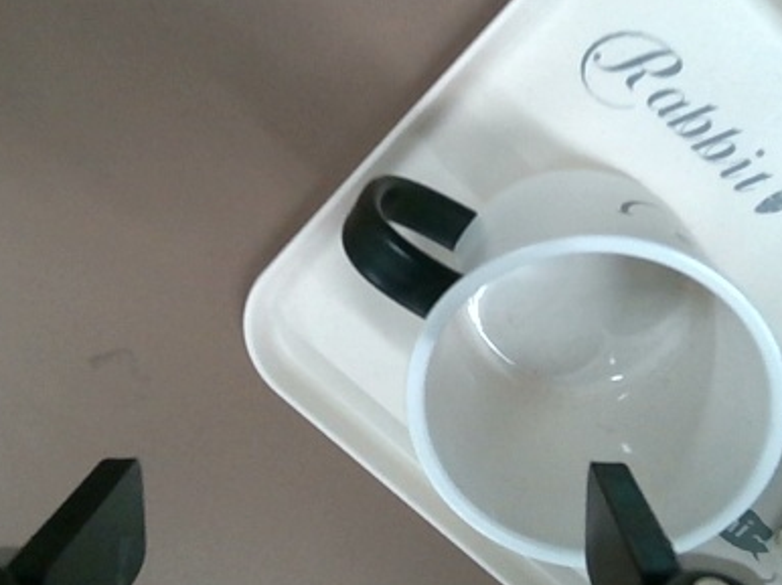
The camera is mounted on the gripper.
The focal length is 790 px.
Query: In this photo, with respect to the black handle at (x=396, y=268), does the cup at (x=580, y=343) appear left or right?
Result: right
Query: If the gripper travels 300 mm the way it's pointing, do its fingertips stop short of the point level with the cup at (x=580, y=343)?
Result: no
